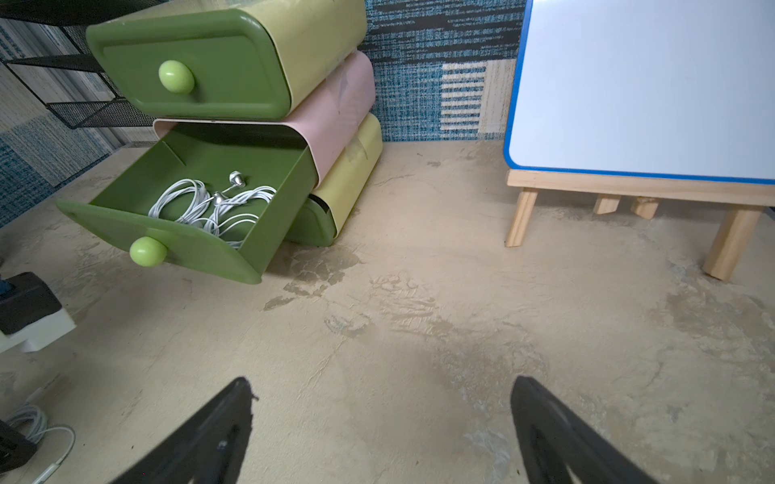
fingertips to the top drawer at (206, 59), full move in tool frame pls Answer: left by 149 millimetres, up by 112 millimetres, forward by 201 millimetres
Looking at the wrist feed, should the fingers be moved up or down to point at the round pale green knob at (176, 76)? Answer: up
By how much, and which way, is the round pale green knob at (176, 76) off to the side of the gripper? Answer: left by 178 millimetres
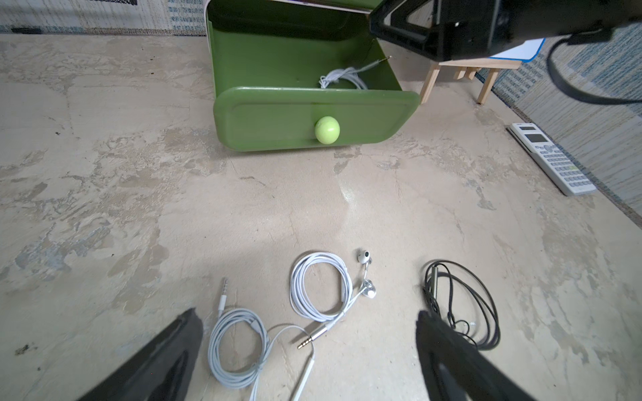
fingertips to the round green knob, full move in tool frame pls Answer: right by 15 millimetres, up by 47 millimetres, forward by 144 millimetres
